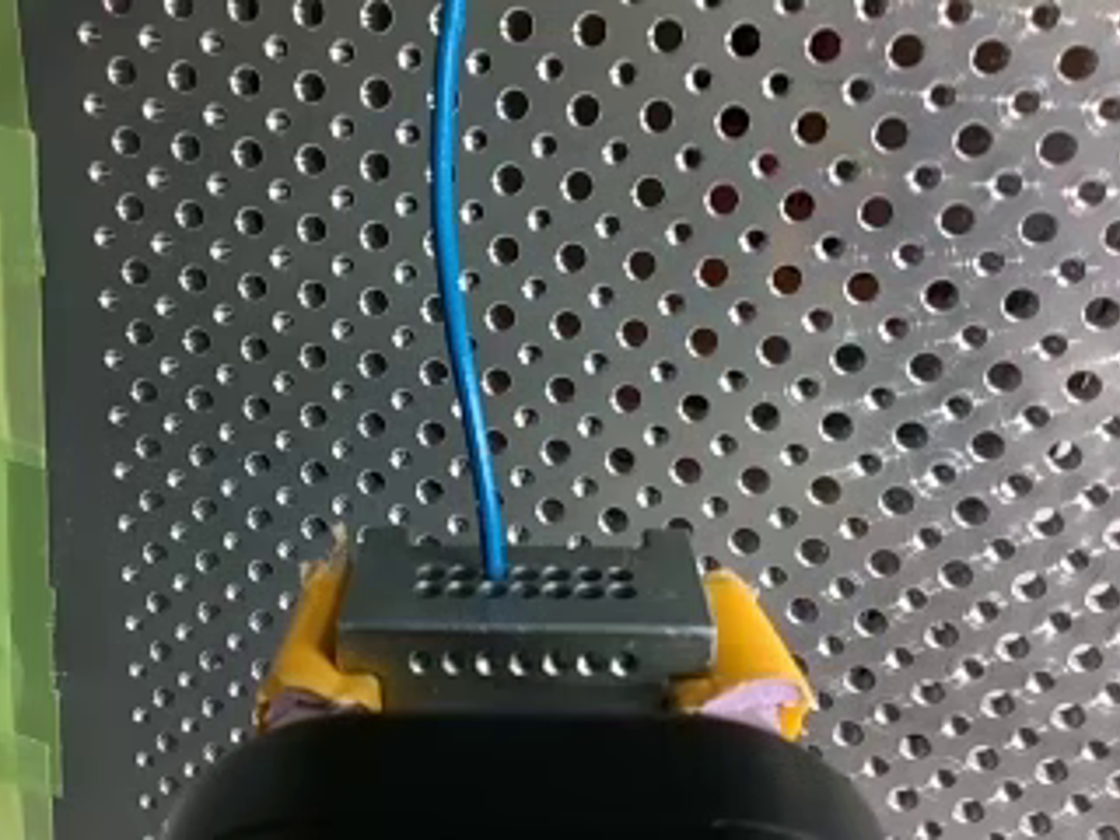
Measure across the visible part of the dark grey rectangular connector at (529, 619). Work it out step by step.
Physical size ≈ 3.9 cm
Edge pixels: (341, 619), (708, 619)
Apparent size = 708 − 341 = 367 px
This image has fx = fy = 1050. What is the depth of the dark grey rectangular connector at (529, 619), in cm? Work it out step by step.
Depth = focal length × physical size ÷ apparent size = 1050 × 3.9 ÷ 367 = 11.2 cm
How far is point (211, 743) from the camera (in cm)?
39.8
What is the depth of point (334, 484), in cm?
34.7
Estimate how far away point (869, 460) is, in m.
0.308
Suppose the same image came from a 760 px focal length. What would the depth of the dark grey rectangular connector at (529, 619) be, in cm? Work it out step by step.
Depth = focal length × physical size ÷ apparent size = 760 × 3.9 ÷ 367 = 8.1 cm
